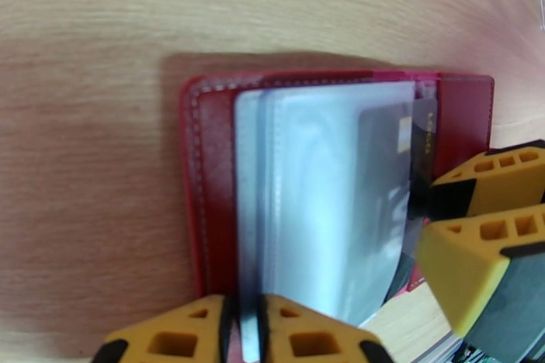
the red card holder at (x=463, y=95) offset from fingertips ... 9.6 cm right, 5.1 cm up and 5.4 cm forward
